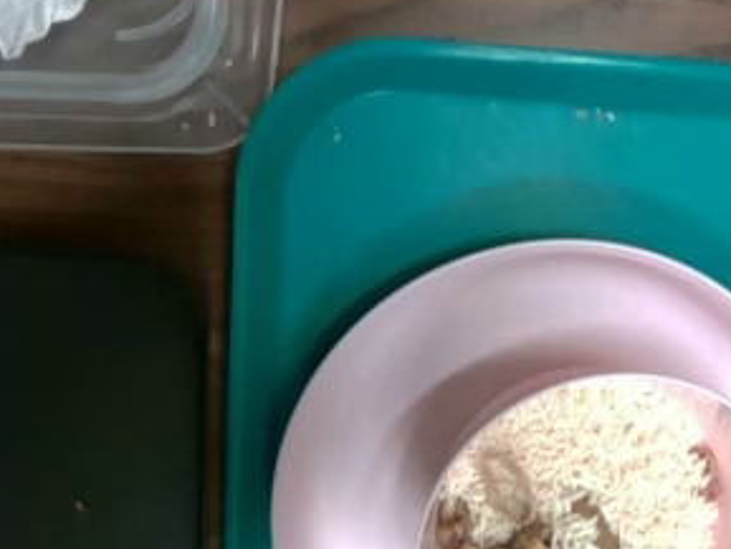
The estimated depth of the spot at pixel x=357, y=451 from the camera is 27 cm.
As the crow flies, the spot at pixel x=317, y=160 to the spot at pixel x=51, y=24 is 8 cm.
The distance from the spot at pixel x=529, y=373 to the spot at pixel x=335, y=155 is 10 cm.
